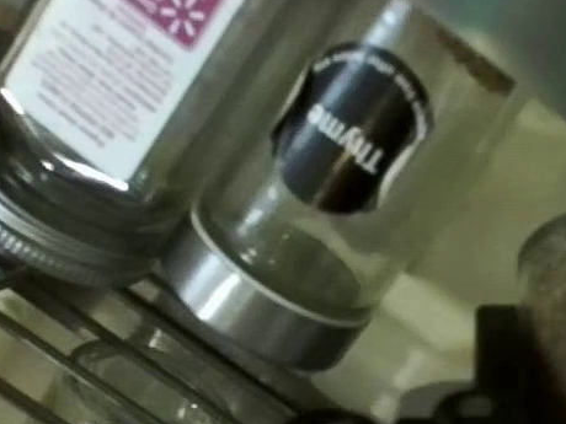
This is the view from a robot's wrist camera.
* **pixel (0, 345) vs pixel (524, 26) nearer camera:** Pixel (524, 26).
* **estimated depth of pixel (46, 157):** 19 centimetres.
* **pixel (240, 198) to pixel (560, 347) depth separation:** 4 centimetres.
